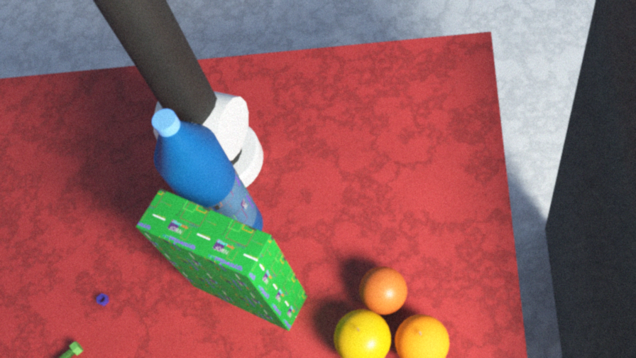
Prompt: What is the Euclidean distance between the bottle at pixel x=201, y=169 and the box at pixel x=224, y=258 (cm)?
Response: 12.3 centimetres

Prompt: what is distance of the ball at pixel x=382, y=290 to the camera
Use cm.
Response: 97.2 centimetres

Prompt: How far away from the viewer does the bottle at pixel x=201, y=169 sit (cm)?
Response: 90.9 centimetres

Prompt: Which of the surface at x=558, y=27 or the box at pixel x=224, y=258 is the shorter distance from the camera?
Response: the box at pixel x=224, y=258

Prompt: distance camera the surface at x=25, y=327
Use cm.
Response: 111.8 centimetres

